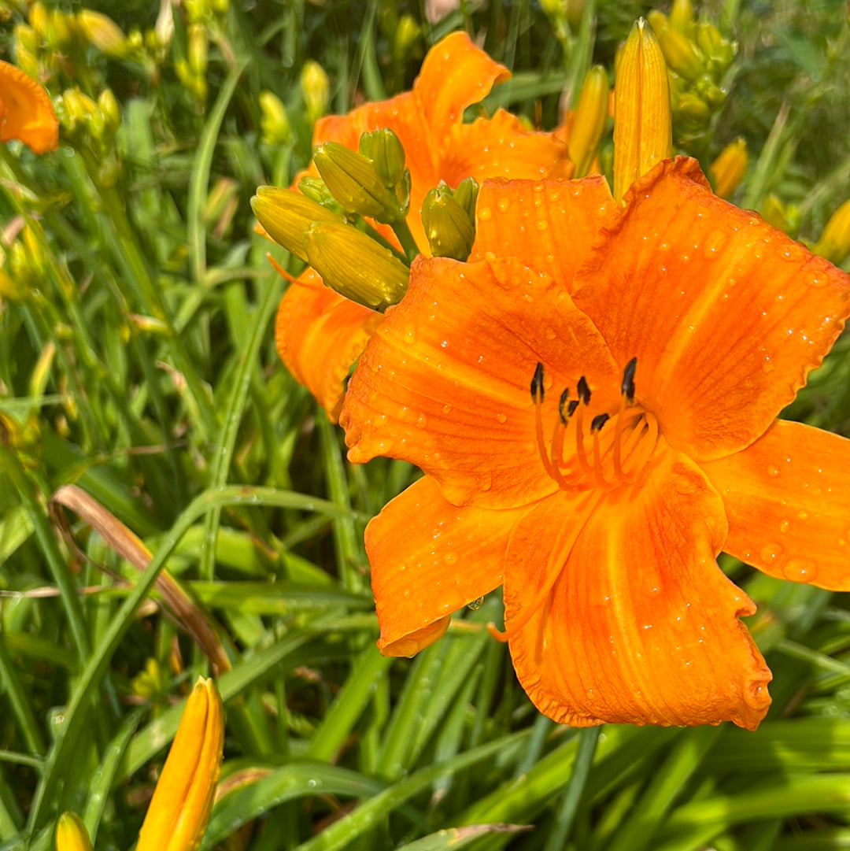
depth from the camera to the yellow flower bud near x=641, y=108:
0.27 metres
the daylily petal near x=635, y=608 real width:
0.05 metres
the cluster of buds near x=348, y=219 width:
0.05 metres
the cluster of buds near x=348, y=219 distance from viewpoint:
0.30 metres
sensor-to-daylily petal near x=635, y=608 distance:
0.26 metres
